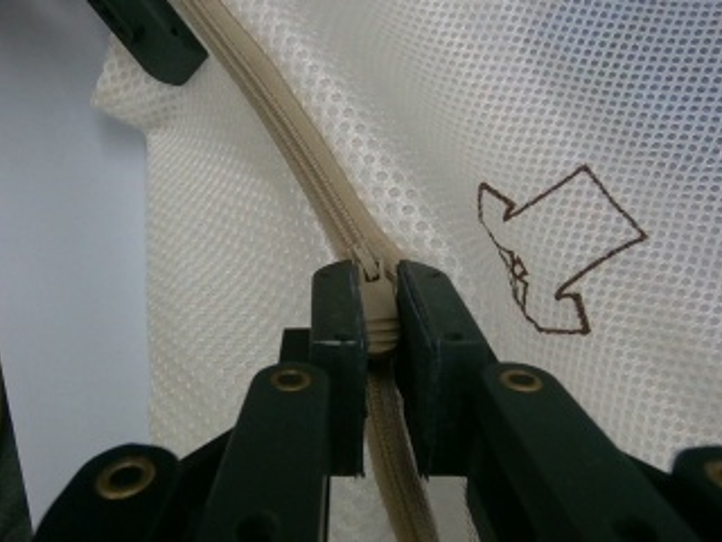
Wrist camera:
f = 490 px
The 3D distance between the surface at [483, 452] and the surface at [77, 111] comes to 21.7 centimeters.
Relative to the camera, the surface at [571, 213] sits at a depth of 18.4 centimeters.
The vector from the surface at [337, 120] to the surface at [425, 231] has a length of 3.4 centimeters.
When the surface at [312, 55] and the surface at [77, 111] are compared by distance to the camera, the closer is the surface at [312, 55].
